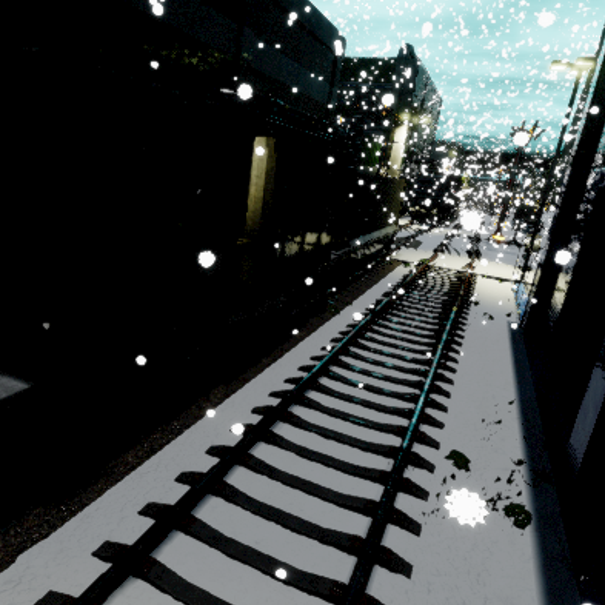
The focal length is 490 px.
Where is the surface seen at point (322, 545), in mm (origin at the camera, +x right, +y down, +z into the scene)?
(210, 2790, 5652)

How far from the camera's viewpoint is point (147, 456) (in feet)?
22.5

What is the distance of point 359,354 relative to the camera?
38.6ft

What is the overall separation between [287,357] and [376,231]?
1299cm

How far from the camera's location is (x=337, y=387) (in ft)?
32.8

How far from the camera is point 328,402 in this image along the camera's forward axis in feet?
30.4

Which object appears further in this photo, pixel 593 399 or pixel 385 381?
pixel 385 381

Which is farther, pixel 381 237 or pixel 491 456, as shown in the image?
pixel 381 237

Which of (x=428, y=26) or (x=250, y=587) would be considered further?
(x=428, y=26)

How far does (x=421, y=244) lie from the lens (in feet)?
122

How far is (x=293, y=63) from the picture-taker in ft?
72.4

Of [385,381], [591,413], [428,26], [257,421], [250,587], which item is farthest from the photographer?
[385,381]

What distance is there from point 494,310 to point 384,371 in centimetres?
967

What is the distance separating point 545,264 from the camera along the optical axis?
51.9ft

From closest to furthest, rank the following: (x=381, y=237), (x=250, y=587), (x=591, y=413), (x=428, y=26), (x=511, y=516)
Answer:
(x=250, y=587), (x=511, y=516), (x=591, y=413), (x=428, y=26), (x=381, y=237)

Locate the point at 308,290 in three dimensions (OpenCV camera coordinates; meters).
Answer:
(0.12, -0.37, 14.70)

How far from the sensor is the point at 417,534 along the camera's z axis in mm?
6096

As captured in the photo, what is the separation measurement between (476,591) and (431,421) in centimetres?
360

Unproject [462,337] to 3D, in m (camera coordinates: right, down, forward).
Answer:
(4.46, 1.00, 14.53)

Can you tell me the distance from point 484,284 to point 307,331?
1366 centimetres

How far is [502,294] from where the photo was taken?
22345mm

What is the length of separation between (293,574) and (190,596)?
3.62ft

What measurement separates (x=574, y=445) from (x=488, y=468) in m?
1.29
